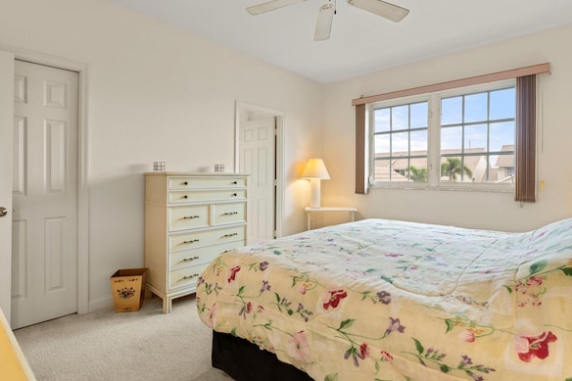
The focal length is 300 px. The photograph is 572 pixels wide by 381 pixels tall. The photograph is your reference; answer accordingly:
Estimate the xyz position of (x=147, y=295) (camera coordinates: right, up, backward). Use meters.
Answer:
(-1.26, -0.95, -2.82)

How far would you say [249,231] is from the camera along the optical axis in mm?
4361

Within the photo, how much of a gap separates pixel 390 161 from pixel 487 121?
1.16m

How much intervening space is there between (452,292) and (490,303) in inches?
5.2

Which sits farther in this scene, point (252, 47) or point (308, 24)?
point (252, 47)

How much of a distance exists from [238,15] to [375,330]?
2768 mm

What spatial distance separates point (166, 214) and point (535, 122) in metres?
3.55

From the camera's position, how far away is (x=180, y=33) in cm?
300

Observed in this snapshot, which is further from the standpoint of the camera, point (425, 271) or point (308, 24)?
point (308, 24)

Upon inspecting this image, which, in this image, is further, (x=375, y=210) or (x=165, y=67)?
(x=375, y=210)

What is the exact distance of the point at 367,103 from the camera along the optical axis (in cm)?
405

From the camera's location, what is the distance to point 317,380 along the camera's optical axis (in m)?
1.13

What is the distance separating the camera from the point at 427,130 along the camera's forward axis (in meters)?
3.66

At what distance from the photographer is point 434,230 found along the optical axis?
2.26 meters

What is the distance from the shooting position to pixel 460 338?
0.88m

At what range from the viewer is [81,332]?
219 centimetres

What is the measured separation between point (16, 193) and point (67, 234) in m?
0.45

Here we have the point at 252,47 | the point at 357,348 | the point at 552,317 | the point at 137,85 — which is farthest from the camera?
the point at 252,47

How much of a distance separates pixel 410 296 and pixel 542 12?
3.04 metres

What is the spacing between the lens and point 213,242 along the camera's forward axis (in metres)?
2.81

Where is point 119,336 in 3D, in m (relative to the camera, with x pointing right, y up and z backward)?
(-1.14, -1.00, -2.14)

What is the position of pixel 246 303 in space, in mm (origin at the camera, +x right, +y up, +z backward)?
(-183, -522, -1422)

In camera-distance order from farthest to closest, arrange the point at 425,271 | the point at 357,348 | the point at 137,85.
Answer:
the point at 137,85
the point at 425,271
the point at 357,348
